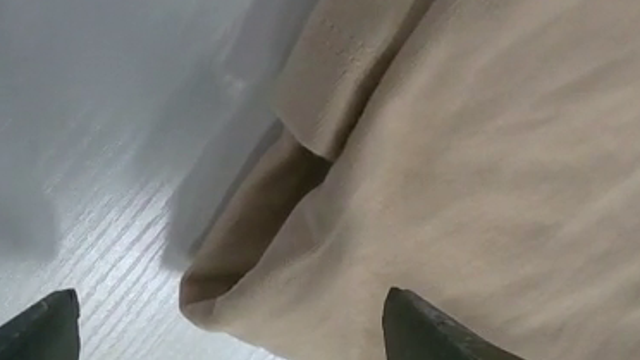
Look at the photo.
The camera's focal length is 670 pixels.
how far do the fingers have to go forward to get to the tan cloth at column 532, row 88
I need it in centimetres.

Estimated 3.5 cm.

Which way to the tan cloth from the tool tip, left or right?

Confirmed: right.

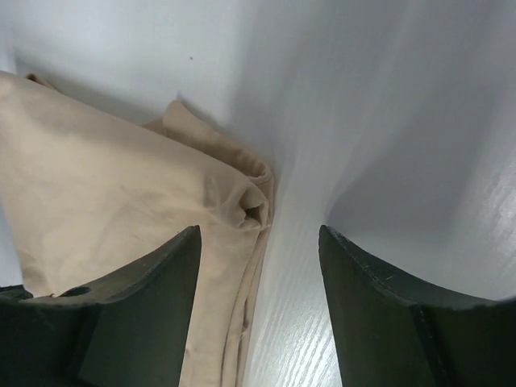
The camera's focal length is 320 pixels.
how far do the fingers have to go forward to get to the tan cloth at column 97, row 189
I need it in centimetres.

Estimated 5.6 cm.

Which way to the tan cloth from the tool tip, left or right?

Confirmed: left.

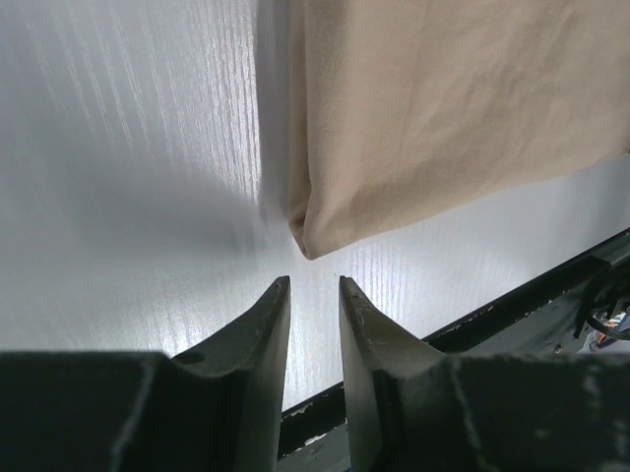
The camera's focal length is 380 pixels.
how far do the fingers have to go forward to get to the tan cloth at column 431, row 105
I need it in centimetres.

Estimated 6.4 cm.

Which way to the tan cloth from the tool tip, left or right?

Confirmed: right.

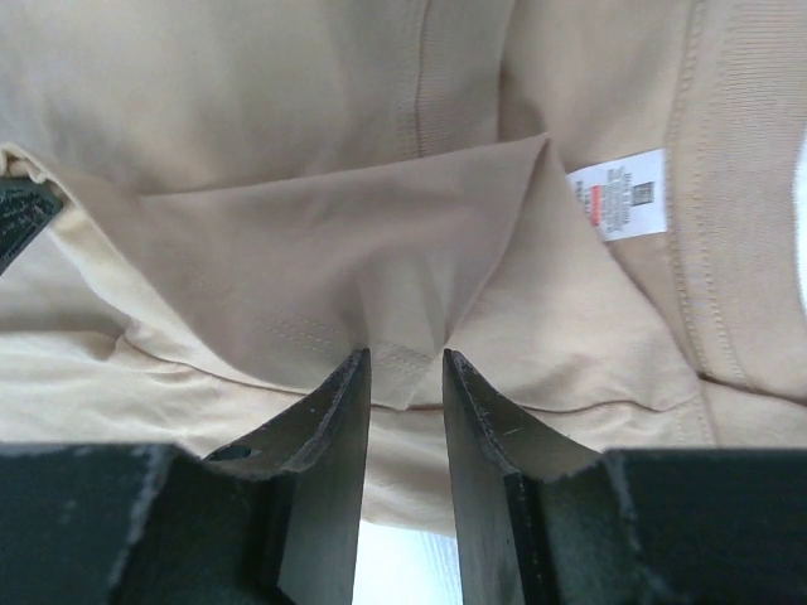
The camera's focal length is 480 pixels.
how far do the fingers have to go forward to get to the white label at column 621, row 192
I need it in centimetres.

Estimated 2.9 cm.

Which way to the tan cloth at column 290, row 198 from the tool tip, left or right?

Confirmed: left.

